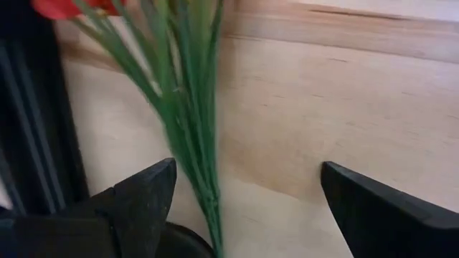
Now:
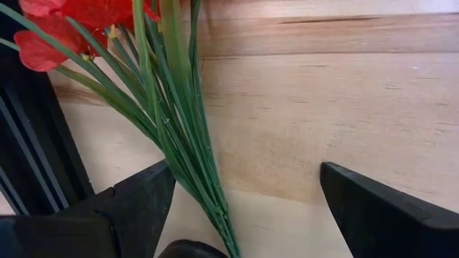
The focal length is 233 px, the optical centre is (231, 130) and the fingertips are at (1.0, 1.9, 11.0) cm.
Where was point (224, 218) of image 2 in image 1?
[213, 204]
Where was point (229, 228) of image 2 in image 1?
[217, 215]
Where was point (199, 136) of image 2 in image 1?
[204, 114]
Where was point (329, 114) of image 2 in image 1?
[341, 112]
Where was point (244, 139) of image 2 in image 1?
[250, 125]
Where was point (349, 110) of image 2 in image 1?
[362, 110]
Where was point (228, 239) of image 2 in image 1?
[214, 226]
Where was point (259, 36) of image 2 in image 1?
[286, 20]
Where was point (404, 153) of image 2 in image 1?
[407, 161]
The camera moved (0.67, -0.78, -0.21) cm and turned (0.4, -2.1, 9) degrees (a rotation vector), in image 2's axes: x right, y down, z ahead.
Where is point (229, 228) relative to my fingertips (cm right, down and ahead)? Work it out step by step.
Match in image 1: (217, 215)
Lens distortion: small
With the camera's turn undone = (217, 215) rotated by (-0.4, 2.1, -9) degrees = (239, 217)
Parallax in y = 217 − 228 = -11 px
Pixels from centre = 217 − 130 = 87 px
Depth = (focal length × move down − pixels from centre × move ahead) / parallax = (233 × (-0.78) − 87 × (-0.21)) / (-11) = (-181.74 − (-18.27)) / (-11) = -163.47 / (-11) = 14.9 cm
Right of the camera = (x − centre x) × depth / focal length = (229 − 231) × 14.9 / 233 = -0.1 cm
Down from the camera = (y − centre y) × depth / focal length = (228 − 130) × 14.9 / 233 = 6.3 cm
Offset = (right, down, depth) − fingertips = (-0.1, 6.3, 14.9) − (1.0, 1.9, 11.0) = (-1.1, 4.4, 3.9) cm
Between the fingers? no
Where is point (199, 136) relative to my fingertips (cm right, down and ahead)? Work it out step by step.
Match in image 1: (204, 114)
Lens distortion: small
With the camera's turn undone = (204, 114) rotated by (-0.4, 2.1, -9) degrees = (211, 119)
Parallax in y = 119 − 136 = -17 px
Pixels from centre = 119 − 130 = -11 px
Depth = (focal length × move down − pixels from centre × move ahead) / parallax = (233 × (-0.78) − (-11) × (-0.21)) / (-17) = (-181.74 − 2.31) / (-17) = -184.05 / (-17) = 10.8 cm
Right of the camera = (x − centre x) × depth / focal length = (199 − 231) × 10.8 / 233 = -1.5 cm
Down from the camera = (y − centre y) × depth / focal length = (136 − 130) × 10.8 / 233 = 0.3 cm
Offset = (right, down, depth) − fingertips = (-1.5, 0.3, 10.8) − (1.0, 1.9, 11.0) = (-2.5, -1.6, -0.2) cm
Between the fingers? maybe
